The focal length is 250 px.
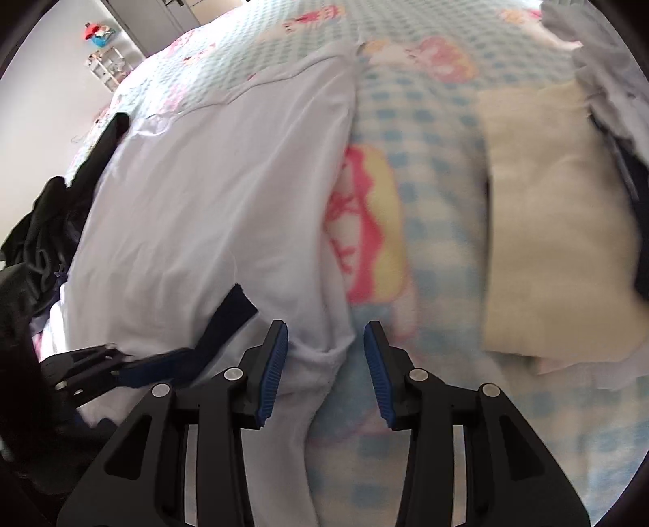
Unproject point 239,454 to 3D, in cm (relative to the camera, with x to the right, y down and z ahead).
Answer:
(-2.1, 4.6, 4.7)

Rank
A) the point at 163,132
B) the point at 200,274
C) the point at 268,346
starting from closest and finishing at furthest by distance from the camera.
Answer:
the point at 268,346
the point at 200,274
the point at 163,132

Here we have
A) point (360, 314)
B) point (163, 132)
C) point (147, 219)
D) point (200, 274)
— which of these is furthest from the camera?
point (163, 132)

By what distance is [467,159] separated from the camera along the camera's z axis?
4.74 inches

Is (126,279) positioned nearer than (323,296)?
No

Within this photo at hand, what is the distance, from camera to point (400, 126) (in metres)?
0.141

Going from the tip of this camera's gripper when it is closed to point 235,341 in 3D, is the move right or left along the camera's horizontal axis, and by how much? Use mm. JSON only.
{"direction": "left", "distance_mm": 47}

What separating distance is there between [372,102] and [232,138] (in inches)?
4.79

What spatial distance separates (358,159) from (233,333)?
0.122 metres

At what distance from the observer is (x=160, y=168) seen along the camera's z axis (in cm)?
21.4

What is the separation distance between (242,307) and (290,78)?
0.778 ft

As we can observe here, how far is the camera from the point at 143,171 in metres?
0.231

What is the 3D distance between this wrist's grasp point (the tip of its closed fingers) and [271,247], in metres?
0.058

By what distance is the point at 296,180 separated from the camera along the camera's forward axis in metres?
0.148

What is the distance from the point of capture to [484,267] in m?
0.099

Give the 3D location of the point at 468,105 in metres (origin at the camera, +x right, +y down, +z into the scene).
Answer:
(0.109, -0.122, 0.135)

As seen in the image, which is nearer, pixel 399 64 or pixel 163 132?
pixel 399 64

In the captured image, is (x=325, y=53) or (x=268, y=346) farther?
(x=325, y=53)

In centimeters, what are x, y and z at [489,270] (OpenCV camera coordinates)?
(7.7, 0.1, 9.8)

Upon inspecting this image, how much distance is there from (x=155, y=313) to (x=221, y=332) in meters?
0.070

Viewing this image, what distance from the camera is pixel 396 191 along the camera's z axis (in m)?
0.124

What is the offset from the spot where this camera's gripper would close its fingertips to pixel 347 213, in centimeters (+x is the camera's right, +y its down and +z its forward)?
(1.1, -6.6, 0.2)

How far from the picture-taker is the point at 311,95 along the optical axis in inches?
7.15

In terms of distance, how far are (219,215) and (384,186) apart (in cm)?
10.7

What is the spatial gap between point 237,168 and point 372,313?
0.460 ft

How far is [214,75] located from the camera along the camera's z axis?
0.291 m

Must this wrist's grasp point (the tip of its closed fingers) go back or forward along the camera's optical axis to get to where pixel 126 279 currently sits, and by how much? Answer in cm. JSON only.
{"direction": "forward", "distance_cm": 3.7}
